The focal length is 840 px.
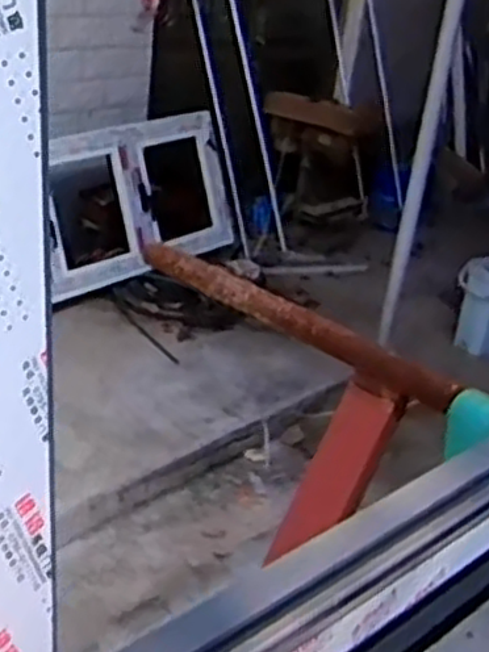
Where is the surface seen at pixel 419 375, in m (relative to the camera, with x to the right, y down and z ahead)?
(0.243, 0.068, 1.197)

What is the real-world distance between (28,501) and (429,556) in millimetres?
381

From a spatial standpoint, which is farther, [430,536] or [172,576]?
[172,576]

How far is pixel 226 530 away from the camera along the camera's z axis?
2461 millimetres

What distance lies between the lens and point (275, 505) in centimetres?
257.1

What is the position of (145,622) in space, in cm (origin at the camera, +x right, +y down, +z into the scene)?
(-25.5, 75.5, 215.8)

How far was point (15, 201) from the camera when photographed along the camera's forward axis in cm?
27.0

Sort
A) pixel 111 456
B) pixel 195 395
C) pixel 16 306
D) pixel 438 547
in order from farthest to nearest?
pixel 195 395 → pixel 111 456 → pixel 438 547 → pixel 16 306

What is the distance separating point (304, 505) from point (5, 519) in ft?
3.54

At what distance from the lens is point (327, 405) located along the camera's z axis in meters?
2.93

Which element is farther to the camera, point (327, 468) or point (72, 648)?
point (72, 648)

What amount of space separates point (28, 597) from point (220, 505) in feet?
7.60

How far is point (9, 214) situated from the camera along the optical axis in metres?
0.27

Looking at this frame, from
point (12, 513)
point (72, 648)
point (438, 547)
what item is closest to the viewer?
point (12, 513)

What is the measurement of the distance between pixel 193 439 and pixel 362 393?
1.51m

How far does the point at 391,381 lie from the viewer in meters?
1.21

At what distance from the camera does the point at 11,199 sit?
269mm

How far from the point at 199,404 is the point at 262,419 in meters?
0.22

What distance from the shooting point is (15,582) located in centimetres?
32.8

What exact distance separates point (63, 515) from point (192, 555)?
385mm

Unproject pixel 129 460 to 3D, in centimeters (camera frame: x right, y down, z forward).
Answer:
(-34.1, 39.7, 247.4)

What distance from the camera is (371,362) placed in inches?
48.35

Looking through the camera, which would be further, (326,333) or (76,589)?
(76,589)
